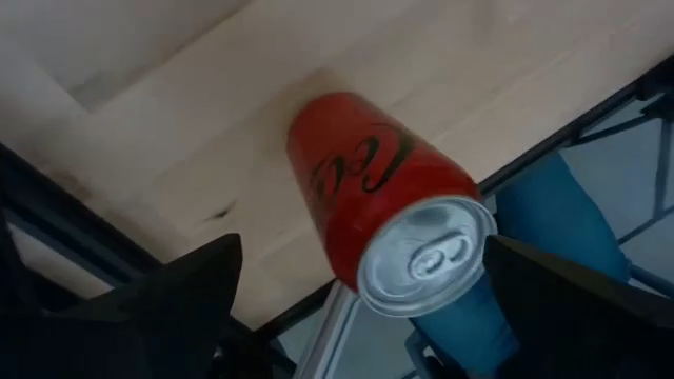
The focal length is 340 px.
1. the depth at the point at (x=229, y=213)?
About 250 mm.
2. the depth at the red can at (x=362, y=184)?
About 133 mm.
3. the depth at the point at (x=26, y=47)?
About 169 mm.
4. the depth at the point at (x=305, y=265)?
About 299 mm.
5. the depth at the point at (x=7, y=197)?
About 187 mm.
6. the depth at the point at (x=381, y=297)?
About 140 mm.
